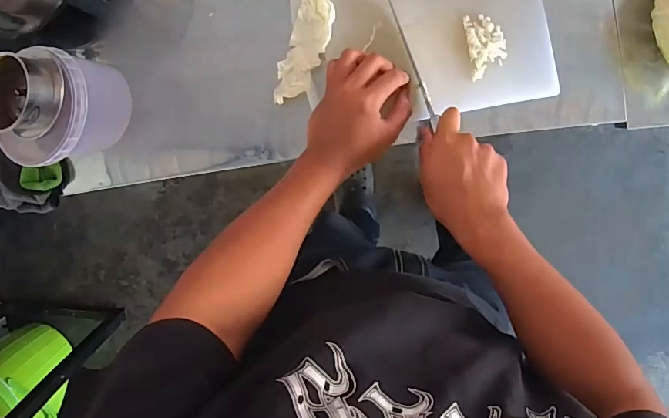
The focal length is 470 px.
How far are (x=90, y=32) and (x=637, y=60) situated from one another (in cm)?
75.6

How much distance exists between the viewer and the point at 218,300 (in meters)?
0.373

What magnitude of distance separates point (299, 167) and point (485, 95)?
0.233m

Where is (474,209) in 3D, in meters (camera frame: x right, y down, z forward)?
(0.135, 0.000, 0.446)

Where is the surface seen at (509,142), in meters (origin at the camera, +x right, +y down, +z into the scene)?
(0.518, -0.197, 1.328)

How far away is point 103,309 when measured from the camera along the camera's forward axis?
149.9 centimetres

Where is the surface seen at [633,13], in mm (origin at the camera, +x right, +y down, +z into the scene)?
(416, -276, 527)

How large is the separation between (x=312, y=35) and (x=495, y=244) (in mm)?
304

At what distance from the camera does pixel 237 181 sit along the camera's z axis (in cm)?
137.2

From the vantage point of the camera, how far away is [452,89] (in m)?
0.524

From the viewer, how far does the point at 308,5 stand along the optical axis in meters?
0.510

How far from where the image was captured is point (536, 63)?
1.702ft

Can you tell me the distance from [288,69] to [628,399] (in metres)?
0.497

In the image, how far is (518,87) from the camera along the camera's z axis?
52.4cm

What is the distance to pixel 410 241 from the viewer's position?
1375mm

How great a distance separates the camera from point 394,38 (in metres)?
0.513

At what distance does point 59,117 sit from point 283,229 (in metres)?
0.256
